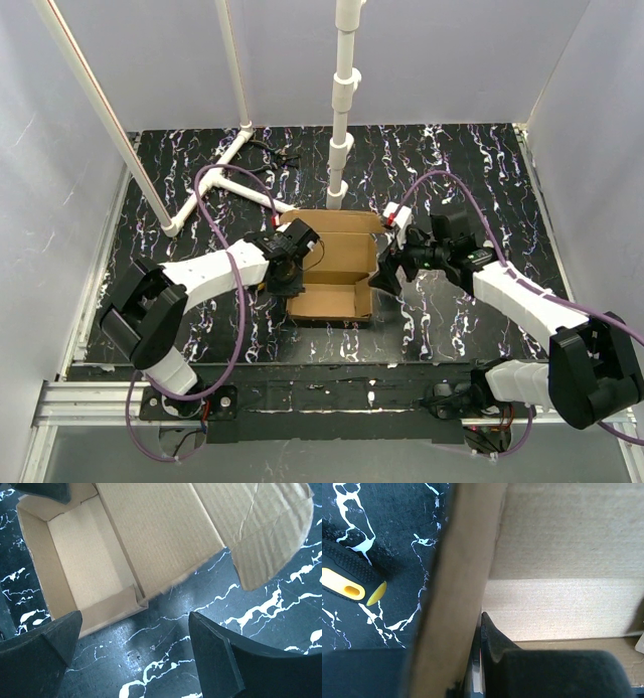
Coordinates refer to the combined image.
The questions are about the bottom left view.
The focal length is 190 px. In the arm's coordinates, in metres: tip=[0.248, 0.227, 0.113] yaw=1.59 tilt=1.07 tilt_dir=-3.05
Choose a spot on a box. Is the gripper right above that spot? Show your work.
Box: pixel (83, 559)
Spot straight below the gripper: (147, 620)
Error right in the picture ≈ -0.085 m
Error up in the picture ≈ 0.085 m
Picture right, in the arm's axes = (cos(yaw), sin(yaw)) = (cos(1.59), sin(1.59)) = (-0.019, 1.000)
Picture up, in the arm's axes = (-sin(yaw), cos(yaw)) = (-1.000, -0.019)
Move = error right × picture right + error up × picture up = -0.085 × (-0.019, 1.000) + 0.085 × (-1.000, -0.019) = (-0.083, -0.087) m
Target = tip + move = (0.248, 0.227) + (-0.083, -0.087) = (0.165, 0.140) m
Length of the move = √((-0.083)² + (-0.087)²) = 0.120 m
Lined up (within 0.02 m)? 0.120 ≥ 0.02, so no
